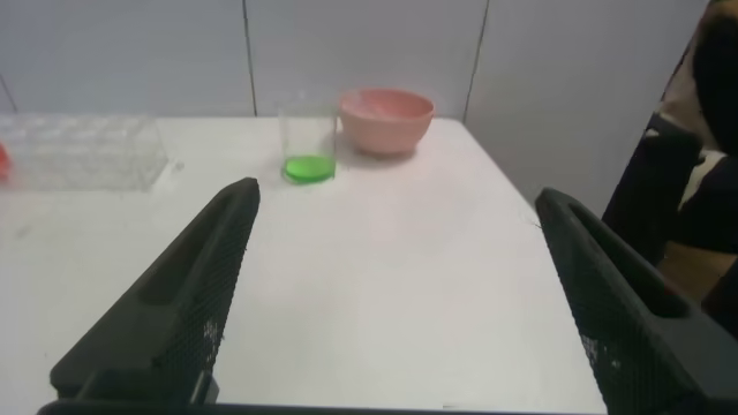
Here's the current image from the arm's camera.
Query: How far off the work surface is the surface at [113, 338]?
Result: 19.8 cm
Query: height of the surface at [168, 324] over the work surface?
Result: 19.8 cm
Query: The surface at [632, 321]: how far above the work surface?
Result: 19.9 cm
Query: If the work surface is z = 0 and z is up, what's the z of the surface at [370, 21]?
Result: 16.8 cm
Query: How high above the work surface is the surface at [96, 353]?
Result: 19.8 cm
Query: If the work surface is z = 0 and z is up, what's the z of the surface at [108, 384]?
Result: 19.7 cm
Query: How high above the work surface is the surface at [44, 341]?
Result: 0.0 cm
